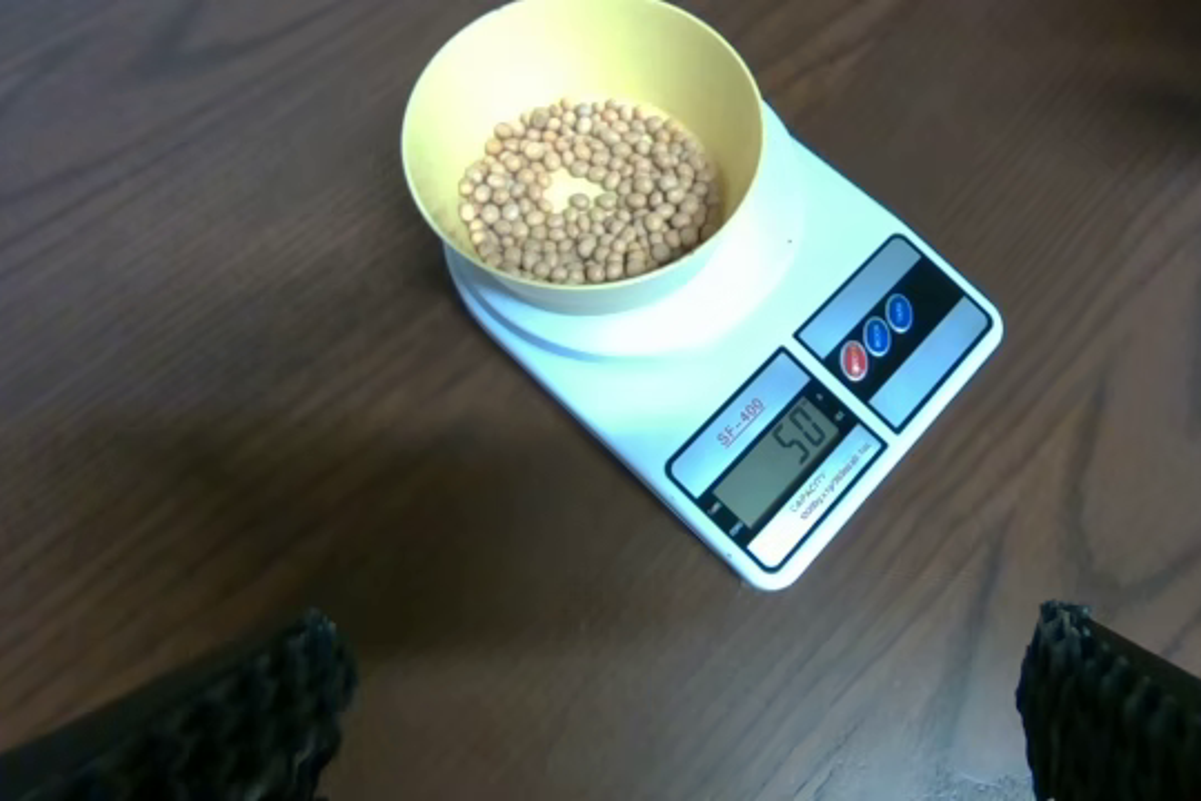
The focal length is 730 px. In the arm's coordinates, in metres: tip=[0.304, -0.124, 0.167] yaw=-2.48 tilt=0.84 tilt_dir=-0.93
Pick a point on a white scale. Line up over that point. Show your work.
White scale: pixel (759, 388)
Spot straight below the gripper: (675, 681)
Error right in the image ≈ 0.030 m
Error up in the image ≈ 0.103 m
Image right, in the arm's axes = (cos(yaw), sin(yaw)) = (cos(-2.48), sin(-2.48)) = (-0.789, -0.614)
Image up, in the arm's axes = (-sin(yaw), cos(yaw)) = (0.614, -0.789)
Move = error right × image right + error up × image up = 0.030 × (-0.789, -0.614) + 0.103 × (0.614, -0.789) = (0.040, -0.100) m
Goal = tip + move = (0.304, -0.124) + (0.040, -0.100) = (0.344, -0.224) m
Length of the move = √(0.040² + (-0.100)²) = 0.108 m
Lined up before moving (within 0.02 m)? 0.108 ≥ 0.02, so no
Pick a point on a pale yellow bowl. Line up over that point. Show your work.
Pale yellow bowl: pixel (546, 52)
Spot straight below the gripper: (675, 681)
Error right in the image ≈ -0.054 m
Error up in the image ≈ 0.221 m
Image right, in the arm's axes = (cos(yaw), sin(yaw)) = (cos(-2.48), sin(-2.48)) = (-0.789, -0.614)
Image up, in the arm's axes = (-sin(yaw), cos(yaw)) = (0.614, -0.789)
Move = error right × image right + error up × image up = -0.054 × (-0.789, -0.614) + 0.221 × (0.614, -0.789) = (0.178, -0.141) m
Goal = tip + move = (0.304, -0.124) + (0.178, -0.141) = (0.482, -0.265) m
Length of the move = √(0.178² + (-0.141)²) = 0.227 m
Lined up before moving (within 0.02 m)? 0.227 ≥ 0.02, so no
